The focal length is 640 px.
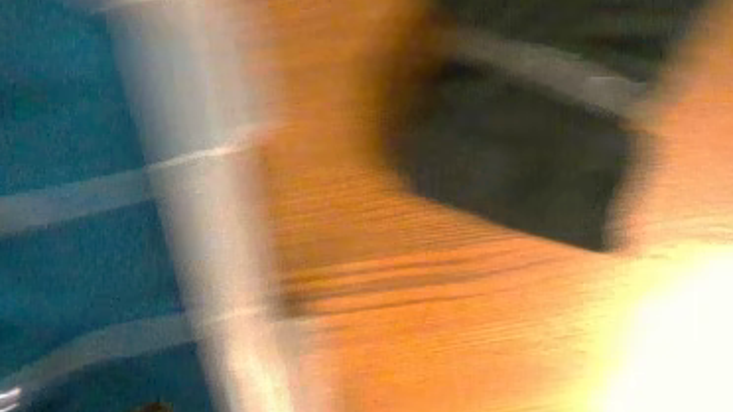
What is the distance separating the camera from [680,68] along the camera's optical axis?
305 millimetres

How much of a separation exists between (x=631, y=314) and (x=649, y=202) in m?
0.062

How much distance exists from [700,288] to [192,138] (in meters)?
0.277

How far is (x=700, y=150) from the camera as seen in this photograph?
12.25 inches

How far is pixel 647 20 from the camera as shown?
26.6 centimetres

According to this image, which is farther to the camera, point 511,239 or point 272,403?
point 272,403

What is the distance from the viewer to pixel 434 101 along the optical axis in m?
0.295

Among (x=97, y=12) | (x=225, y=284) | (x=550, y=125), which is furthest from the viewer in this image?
(x=225, y=284)

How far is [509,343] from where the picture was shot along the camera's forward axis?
0.342 meters

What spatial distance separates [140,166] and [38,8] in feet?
0.275

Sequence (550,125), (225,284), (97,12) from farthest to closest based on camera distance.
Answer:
(225,284) → (97,12) → (550,125)

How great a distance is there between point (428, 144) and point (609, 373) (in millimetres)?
165

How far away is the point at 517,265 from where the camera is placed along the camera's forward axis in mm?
333

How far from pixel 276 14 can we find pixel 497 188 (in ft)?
0.456

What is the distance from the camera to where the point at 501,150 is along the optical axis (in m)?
0.286

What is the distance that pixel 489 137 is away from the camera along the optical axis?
11.23 inches

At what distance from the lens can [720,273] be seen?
12.63 inches

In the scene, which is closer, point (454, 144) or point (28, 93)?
point (454, 144)

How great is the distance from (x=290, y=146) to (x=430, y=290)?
10.5 cm

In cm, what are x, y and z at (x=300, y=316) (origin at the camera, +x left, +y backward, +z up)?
(3.4, -35.1, -5.9)

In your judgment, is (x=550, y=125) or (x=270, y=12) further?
(x=270, y=12)

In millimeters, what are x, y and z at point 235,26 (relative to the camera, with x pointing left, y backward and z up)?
(63, -326, 89)

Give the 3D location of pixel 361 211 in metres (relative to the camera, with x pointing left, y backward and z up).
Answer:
(0.001, -0.338, -0.003)
